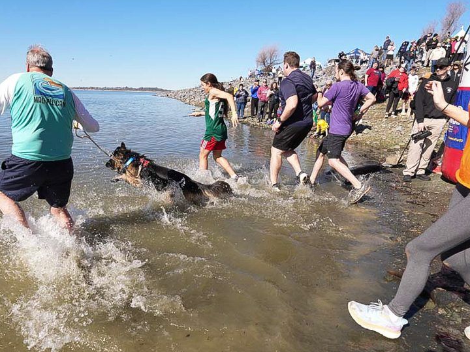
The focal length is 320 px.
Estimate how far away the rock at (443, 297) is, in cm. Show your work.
Endpoints: (429, 294), (459, 303)
Real size ≈ 25.4 cm
Size in the image = √((459 − 429)² + (303 − 294)²) = 31 px
Distance from the camera = focal length × real size / size in the image = 320 × 25.4 / 31 = 262.2 cm
